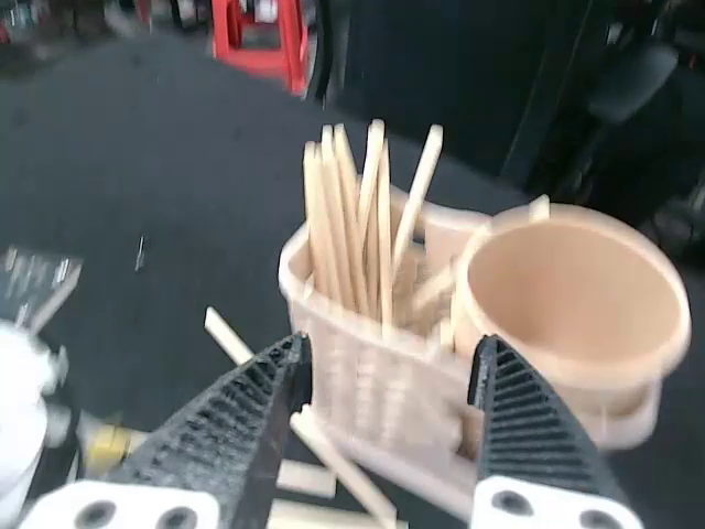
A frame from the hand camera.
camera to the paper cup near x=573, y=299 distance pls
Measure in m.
About 0.226 metres.
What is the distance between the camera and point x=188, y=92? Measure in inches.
20.6 inches or so.
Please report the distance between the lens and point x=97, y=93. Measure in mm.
The camera is 522 millimetres from point x=97, y=93.
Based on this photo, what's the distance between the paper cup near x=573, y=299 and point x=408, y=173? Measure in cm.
About 27.3 centimetres.
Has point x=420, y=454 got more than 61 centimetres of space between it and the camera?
No
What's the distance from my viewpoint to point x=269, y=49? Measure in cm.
Around 153.5 centimetres.
